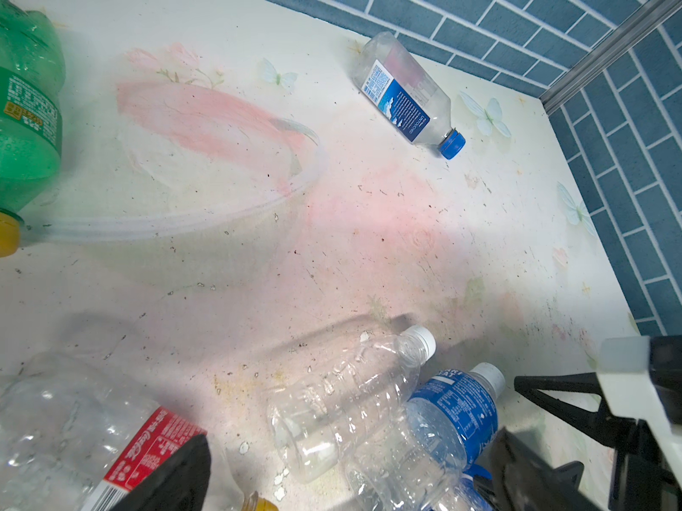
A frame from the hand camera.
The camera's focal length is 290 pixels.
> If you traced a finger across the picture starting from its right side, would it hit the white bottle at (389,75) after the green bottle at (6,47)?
no
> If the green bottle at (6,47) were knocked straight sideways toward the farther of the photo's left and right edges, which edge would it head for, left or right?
right
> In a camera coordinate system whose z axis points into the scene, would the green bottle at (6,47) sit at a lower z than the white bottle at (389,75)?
yes
